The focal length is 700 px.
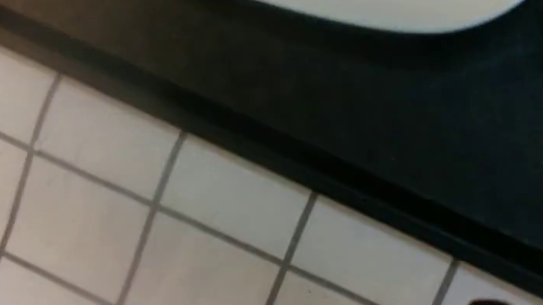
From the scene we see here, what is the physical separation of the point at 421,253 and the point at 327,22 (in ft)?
0.256

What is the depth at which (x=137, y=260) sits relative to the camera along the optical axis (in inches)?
9.46

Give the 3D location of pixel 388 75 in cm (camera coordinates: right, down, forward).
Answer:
(3.6, -2.4, 21.6)

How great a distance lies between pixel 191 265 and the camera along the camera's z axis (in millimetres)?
235

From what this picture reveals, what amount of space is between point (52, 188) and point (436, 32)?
5.52 inches

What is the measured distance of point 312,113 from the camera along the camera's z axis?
22.2 cm

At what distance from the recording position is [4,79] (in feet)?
0.818

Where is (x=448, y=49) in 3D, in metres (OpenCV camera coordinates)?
(0.054, -0.031, 0.211)

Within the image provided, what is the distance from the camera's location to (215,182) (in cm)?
23.2

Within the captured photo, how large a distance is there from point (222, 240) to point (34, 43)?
0.306 feet

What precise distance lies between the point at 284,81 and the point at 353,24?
0.092ft

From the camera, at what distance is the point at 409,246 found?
0.710ft

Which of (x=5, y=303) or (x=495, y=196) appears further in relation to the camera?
(x=5, y=303)

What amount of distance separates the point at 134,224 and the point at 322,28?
9.1 centimetres

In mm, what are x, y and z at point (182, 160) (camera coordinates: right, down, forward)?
(-29, 3, 234)

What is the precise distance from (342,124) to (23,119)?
0.367ft

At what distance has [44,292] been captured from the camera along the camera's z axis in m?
0.249

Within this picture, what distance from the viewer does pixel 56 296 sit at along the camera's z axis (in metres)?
0.248

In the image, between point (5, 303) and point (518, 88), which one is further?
point (5, 303)

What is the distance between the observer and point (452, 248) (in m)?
0.213
